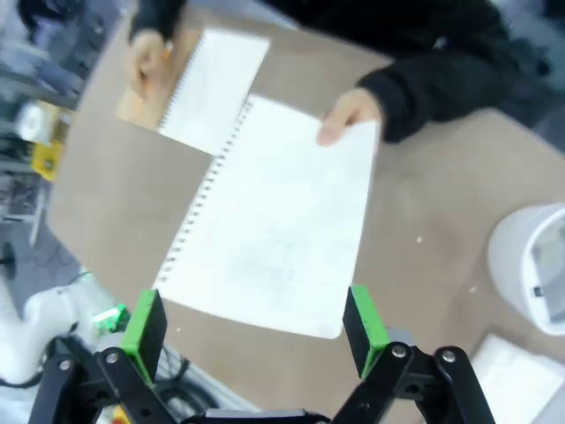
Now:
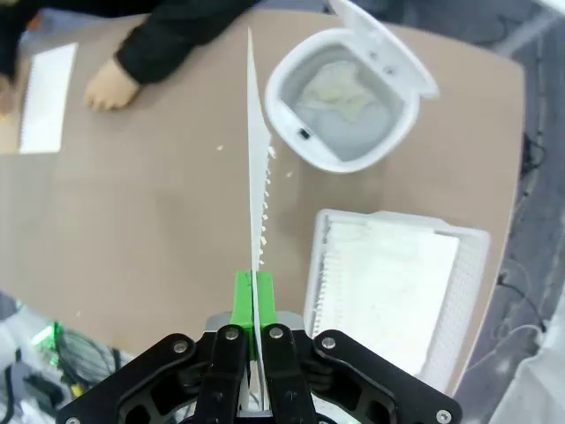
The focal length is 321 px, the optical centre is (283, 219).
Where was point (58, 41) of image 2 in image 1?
[241, 26]
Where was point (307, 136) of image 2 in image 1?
[539, 294]
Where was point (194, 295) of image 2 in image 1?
[331, 364]
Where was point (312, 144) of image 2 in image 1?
[539, 302]
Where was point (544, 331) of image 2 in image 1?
out of view
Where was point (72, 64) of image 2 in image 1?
[261, 63]
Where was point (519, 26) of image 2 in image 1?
out of view
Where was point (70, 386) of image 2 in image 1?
hidden
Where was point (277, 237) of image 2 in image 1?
[437, 340]
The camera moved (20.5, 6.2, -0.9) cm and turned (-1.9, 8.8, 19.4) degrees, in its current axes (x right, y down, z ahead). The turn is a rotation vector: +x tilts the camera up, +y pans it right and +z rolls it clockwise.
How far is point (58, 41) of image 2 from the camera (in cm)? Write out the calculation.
Match in image 1: (241, 26)
Lens distortion: too large to triangulate
Estimated depth: about 45.5 cm
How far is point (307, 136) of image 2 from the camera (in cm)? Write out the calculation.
Match in image 1: (539, 294)
Lens distortion: too large to triangulate
Estimated depth: about 29.2 cm
